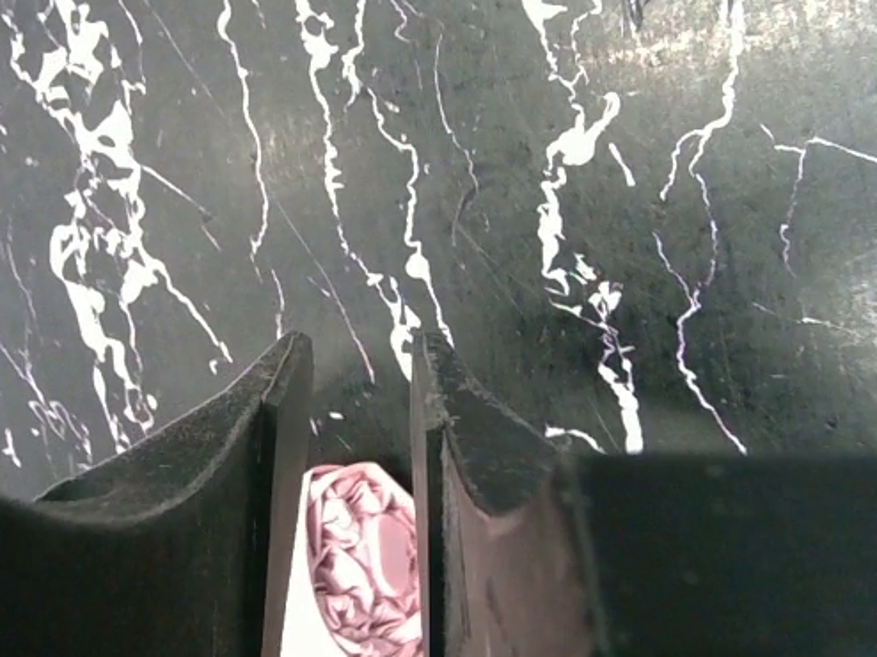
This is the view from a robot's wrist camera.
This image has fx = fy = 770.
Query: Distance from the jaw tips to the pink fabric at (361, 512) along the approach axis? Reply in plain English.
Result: In the pointing direction, the distance still to close between the jaws and the pink fabric at (361, 512) is 0.009m.
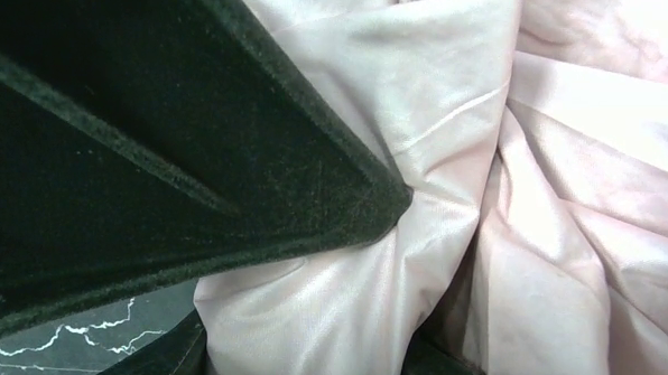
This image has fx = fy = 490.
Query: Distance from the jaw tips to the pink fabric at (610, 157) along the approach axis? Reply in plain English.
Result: In the pointing direction, the distance still to close between the jaws and the pink fabric at (610, 157) is 0.009m.
